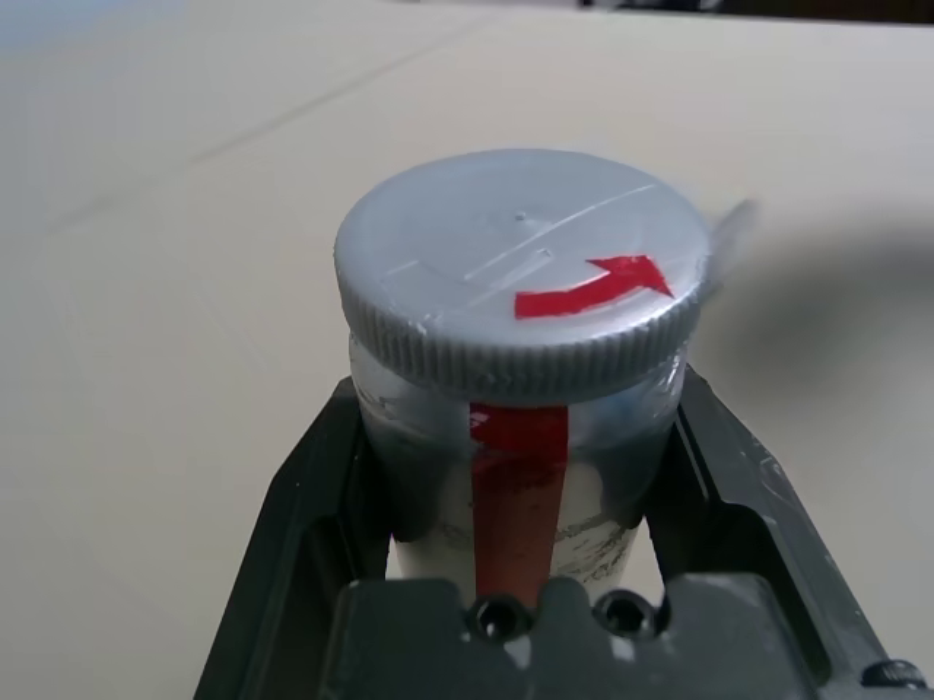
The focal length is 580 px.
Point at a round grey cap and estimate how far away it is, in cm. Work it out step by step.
Location: (520, 277)
Endpoints: (337, 277), (704, 277)
Span in pixels = 704 - 337 = 367 px
Real span ≈ 4.7 cm
Depth = focal length · real span / span in pixels = 580 · 4.7 / 367 = 7.4 cm
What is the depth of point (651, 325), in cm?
6.7
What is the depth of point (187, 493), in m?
0.20
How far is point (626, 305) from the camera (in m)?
0.07
